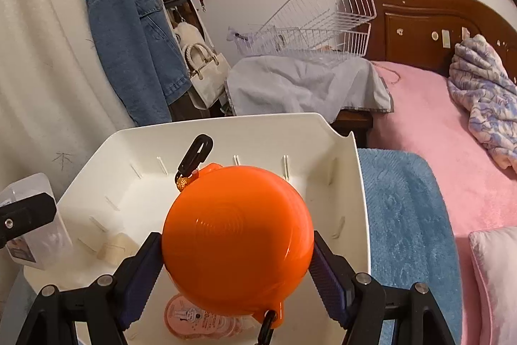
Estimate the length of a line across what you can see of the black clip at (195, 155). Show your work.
Physical size ≈ 2.9 cm
Endpoints: (183, 176), (208, 136)
Apparent size = √((208 − 183)² + (176 − 136)²) = 47 px
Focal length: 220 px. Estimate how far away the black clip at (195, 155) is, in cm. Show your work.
Distance = focal length × physical size / apparent size = 220 × 2.9 / 47 = 13.6 cm
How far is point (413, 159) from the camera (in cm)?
22.7
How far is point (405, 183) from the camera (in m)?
0.208
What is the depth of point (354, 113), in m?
0.618
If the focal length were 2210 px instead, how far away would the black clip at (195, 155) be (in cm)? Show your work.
Distance = focal length × physical size / apparent size = 2210 × 2.9 / 47 = 136.4 cm
